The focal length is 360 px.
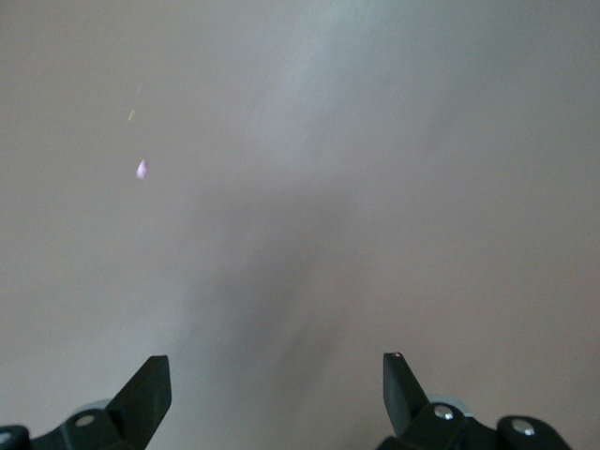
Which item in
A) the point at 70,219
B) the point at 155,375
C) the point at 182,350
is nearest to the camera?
the point at 155,375

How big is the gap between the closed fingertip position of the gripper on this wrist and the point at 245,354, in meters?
0.206

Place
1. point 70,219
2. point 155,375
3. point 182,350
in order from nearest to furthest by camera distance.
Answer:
point 155,375 < point 70,219 < point 182,350

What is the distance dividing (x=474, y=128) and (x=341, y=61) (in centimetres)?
13.1

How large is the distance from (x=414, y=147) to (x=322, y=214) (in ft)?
0.331

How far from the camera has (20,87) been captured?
0.303m

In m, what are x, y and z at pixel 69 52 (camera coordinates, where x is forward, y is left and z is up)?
(0.299, 0.193, 0.145)

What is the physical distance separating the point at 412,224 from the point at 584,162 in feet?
0.542

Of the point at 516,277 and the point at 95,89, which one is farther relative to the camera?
the point at 516,277

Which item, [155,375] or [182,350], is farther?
[182,350]

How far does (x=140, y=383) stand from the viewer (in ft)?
0.404

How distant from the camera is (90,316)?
0.342m

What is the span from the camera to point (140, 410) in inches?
4.71

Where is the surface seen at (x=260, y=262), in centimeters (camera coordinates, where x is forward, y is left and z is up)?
(33.6, 3.9, -3.3)

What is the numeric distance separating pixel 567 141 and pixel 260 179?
27.8 centimetres

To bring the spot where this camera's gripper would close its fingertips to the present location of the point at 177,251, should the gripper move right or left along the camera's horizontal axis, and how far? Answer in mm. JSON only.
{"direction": "left", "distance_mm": 104}

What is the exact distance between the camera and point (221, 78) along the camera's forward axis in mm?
306

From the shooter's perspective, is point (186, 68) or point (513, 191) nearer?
point (186, 68)

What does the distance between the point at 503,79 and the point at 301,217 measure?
213mm

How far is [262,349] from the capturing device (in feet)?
1.156

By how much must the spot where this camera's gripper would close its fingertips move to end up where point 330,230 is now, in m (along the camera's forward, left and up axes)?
(0.168, -0.037, 0.056)

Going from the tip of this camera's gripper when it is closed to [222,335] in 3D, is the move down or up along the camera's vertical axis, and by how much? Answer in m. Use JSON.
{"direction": "down", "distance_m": 0.045}

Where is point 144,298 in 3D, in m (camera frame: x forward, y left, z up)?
(0.340, 0.148, -0.068)

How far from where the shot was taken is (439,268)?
0.342 metres

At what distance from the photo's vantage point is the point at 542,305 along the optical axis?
0.351 metres

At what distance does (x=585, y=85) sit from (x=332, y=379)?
0.354 metres

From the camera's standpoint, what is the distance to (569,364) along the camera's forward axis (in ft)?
1.193
